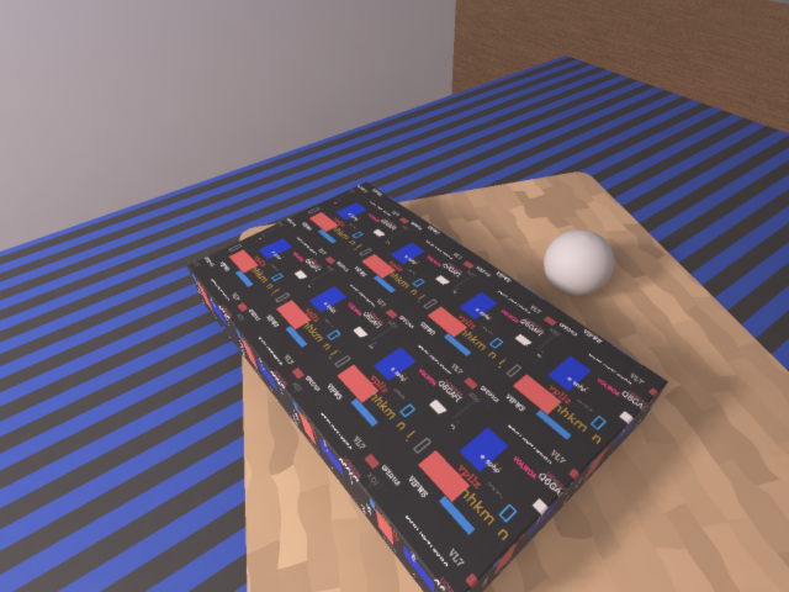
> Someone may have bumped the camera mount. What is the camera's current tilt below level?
About 45°.
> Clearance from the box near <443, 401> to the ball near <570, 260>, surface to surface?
About 35 millimetres.
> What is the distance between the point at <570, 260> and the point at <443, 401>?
About 130 millimetres.
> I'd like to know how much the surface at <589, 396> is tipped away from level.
About 0°.
